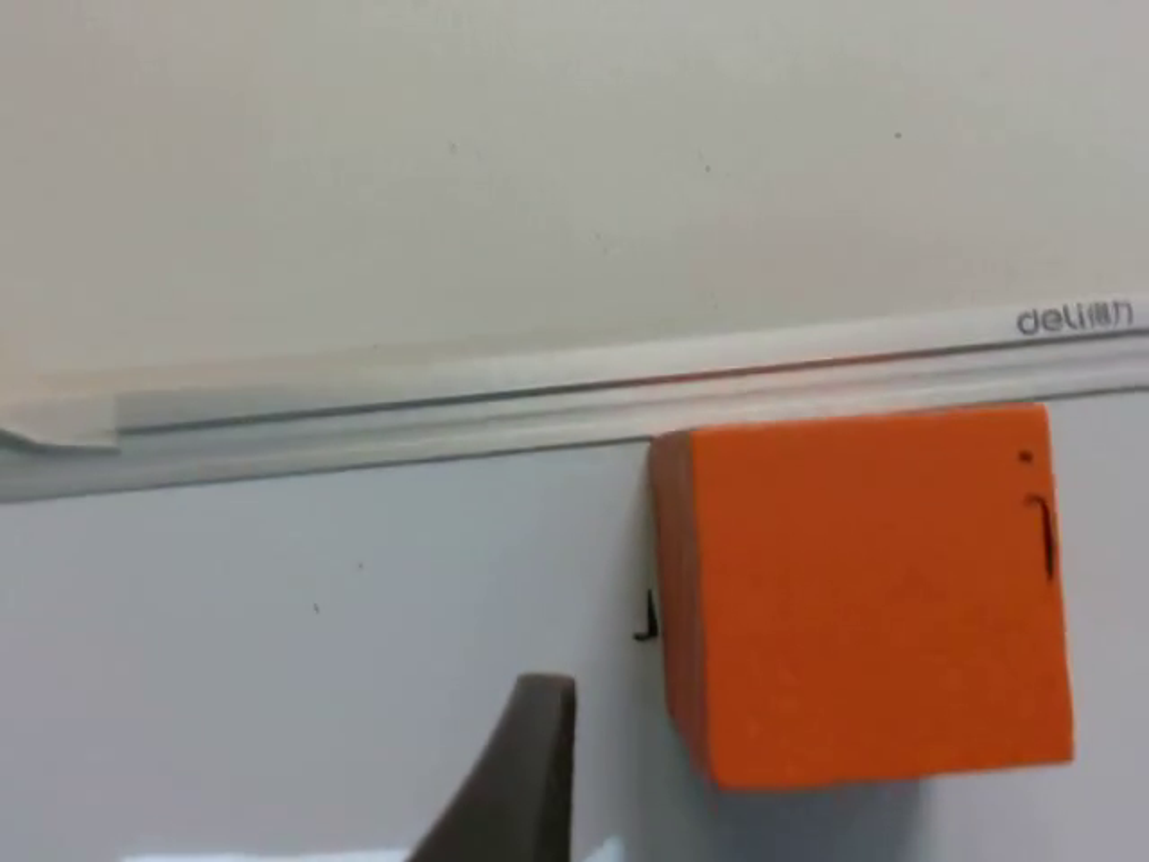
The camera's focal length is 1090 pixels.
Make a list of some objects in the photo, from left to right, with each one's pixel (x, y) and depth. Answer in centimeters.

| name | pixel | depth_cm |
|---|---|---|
| whiteboard | [184, 184] | 19.7 |
| whiteboard | [313, 663] | 19.3 |
| orange cube | [859, 598] | 14.4 |

